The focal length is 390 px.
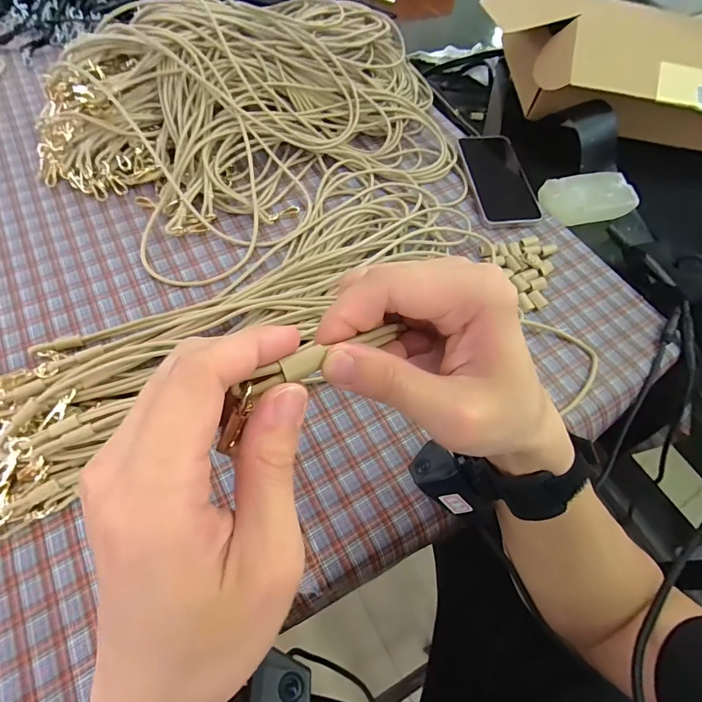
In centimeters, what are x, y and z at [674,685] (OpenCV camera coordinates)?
(20.7, 21.4, 25.2)

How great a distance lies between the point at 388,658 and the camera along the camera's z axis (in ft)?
2.911

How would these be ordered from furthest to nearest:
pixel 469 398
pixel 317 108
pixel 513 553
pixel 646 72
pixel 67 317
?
pixel 646 72
pixel 317 108
pixel 67 317
pixel 513 553
pixel 469 398

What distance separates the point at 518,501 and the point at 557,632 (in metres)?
0.158

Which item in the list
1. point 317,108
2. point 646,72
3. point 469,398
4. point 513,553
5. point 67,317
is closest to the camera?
point 469,398

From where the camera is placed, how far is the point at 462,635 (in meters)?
0.384

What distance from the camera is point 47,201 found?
44.7 centimetres

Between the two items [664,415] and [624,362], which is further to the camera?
[664,415]

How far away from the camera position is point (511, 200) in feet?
1.571

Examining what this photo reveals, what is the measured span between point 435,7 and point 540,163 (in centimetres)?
59.9

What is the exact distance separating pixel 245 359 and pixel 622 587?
32.7 centimetres

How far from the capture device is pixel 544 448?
204mm

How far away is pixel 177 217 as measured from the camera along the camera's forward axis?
16.67 inches

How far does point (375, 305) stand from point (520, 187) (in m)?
0.425

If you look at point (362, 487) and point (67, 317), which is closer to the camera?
point (362, 487)

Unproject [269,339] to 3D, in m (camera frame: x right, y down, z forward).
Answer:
(-0.031, -0.004, 0.150)

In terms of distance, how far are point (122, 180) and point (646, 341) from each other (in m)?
0.595

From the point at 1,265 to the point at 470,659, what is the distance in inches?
23.76

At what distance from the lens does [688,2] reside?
2.077 ft

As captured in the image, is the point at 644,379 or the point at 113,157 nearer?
the point at 644,379

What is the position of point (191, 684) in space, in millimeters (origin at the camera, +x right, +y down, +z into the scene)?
(-51, 106, 125)

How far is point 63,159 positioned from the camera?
0.447 m

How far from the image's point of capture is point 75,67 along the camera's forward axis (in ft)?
1.412
